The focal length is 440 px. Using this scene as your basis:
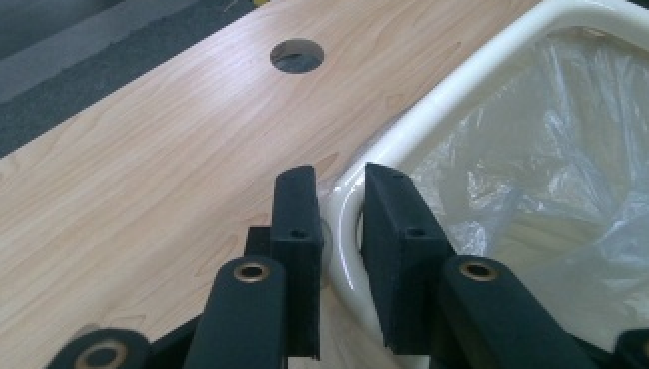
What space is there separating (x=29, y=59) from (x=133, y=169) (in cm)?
130.2

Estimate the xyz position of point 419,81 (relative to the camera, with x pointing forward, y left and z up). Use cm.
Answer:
(37.5, -8.0, 8.8)

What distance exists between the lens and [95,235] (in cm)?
28.3

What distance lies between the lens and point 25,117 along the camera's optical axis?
1144 mm

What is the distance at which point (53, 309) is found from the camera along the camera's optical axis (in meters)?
0.253

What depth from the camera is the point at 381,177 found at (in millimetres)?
102

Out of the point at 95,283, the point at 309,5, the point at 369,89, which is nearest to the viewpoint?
the point at 95,283

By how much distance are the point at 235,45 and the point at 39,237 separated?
9.15 inches

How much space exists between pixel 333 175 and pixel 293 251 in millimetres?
240

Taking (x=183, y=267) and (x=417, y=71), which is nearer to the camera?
(x=183, y=267)

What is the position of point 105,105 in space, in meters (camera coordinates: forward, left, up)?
(0.354, 0.185, 0.067)

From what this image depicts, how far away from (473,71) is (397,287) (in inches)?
4.12

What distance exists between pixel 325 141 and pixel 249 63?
11.5cm

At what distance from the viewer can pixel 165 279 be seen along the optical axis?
266 millimetres

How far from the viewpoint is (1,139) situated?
3.608 ft

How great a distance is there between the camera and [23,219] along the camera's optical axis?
289mm

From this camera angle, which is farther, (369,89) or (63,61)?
(63,61)

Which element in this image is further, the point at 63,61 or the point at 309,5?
the point at 63,61

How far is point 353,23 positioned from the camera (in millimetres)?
422

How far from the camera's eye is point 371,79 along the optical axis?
1.232 feet

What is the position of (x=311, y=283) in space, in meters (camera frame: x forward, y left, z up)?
(0.077, 0.002, -0.018)

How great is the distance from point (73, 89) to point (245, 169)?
3.774 ft

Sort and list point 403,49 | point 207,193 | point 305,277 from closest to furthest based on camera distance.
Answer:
point 305,277 < point 207,193 < point 403,49
